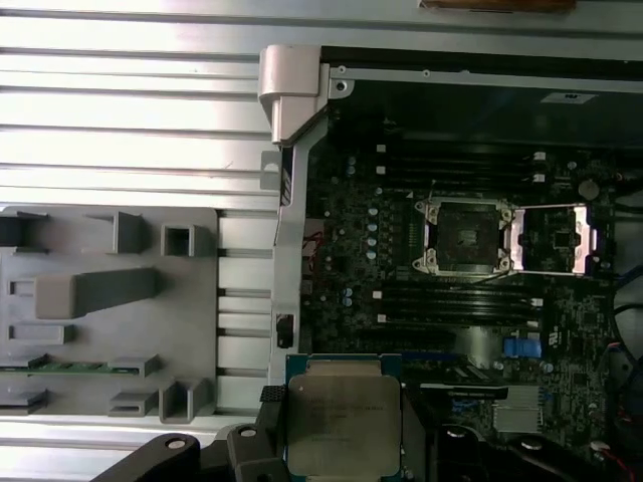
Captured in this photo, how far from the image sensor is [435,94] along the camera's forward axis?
25.6 centimetres

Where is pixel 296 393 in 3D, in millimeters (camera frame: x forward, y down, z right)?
(150, 56, -8)

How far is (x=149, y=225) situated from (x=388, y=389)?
1.066 ft

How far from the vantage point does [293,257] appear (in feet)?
0.754

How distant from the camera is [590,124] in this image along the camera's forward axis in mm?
310

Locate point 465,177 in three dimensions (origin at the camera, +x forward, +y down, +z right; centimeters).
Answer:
(37.9, -6.5, 13.9)

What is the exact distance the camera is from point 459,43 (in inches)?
16.05

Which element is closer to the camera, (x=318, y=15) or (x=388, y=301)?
(x=388, y=301)

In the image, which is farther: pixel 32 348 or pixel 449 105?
pixel 32 348

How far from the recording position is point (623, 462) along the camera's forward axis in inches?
14.64

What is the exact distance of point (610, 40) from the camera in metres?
0.407

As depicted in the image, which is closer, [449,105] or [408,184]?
[449,105]

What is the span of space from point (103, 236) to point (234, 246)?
0.131 meters

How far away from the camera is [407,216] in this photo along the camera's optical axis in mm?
380

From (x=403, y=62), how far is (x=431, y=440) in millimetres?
203

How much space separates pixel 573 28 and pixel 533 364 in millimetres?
343

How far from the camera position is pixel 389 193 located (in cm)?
38.0

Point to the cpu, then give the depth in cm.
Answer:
(344, 418), 14.9 cm
